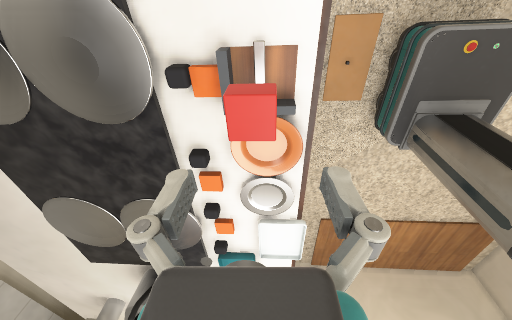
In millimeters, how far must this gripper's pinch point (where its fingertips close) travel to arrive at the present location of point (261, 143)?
318

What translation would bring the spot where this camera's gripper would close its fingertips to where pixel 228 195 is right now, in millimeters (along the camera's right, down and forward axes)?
(-70, 80, 420)

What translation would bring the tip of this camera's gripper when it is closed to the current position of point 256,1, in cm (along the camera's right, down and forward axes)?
(0.0, -23.3, 18.1)

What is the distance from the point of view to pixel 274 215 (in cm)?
57.4

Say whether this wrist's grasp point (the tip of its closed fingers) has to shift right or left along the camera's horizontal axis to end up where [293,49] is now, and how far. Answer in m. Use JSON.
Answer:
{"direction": "right", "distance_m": 0.058}

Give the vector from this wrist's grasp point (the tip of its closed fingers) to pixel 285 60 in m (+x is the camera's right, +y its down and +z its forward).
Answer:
(0.046, -0.170, 0.222)

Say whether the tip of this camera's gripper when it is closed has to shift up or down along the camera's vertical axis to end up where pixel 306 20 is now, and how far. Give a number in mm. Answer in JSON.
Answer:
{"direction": "up", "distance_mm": 213}

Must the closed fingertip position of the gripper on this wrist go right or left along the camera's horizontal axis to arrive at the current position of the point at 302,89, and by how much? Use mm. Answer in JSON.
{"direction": "right", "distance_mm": 80}

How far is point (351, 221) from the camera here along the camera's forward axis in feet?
0.287

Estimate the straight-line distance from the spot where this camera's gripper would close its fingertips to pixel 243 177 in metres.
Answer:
0.383

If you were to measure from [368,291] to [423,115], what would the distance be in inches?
78.29

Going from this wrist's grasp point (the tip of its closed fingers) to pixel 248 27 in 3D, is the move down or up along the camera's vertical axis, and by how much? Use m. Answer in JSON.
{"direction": "up", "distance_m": 0.209}

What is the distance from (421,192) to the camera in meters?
1.718

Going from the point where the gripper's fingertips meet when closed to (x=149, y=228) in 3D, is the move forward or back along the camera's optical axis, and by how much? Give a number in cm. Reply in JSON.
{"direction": "back", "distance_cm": 3.5}

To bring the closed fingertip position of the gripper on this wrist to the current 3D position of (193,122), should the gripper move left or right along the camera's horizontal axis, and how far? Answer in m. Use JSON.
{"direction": "left", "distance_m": 0.124}

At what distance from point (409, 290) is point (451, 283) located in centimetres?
47.2

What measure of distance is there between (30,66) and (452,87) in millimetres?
1425

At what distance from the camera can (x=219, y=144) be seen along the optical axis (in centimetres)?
44.9

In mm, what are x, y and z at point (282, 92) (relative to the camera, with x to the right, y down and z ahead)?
(46, -118, 373)

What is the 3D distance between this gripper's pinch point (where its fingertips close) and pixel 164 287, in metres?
0.087
